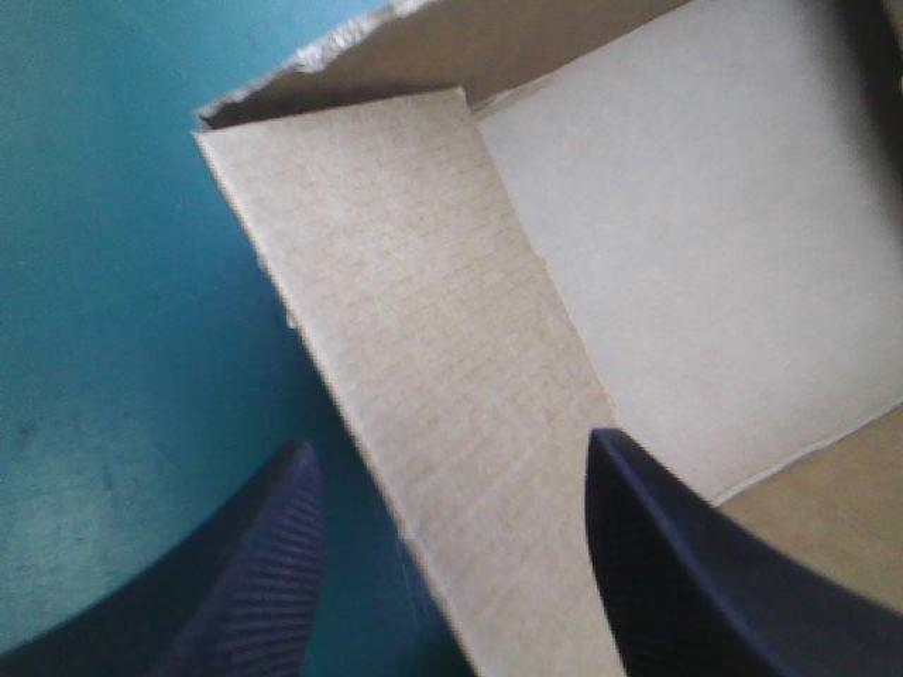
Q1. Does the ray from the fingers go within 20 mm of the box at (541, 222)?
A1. No.

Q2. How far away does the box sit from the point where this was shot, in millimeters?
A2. 279 mm.

